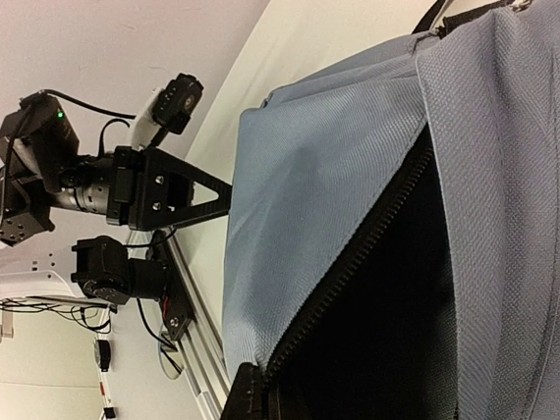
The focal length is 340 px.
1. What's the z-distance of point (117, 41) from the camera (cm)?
About 43.9cm.
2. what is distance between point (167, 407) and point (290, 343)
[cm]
I get 49.8cm.
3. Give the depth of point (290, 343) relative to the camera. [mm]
Somewhere near 87mm.
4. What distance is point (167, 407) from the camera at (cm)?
Approximately 45.8cm.
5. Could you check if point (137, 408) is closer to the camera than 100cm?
Yes
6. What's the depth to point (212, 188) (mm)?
Looks like 261mm.
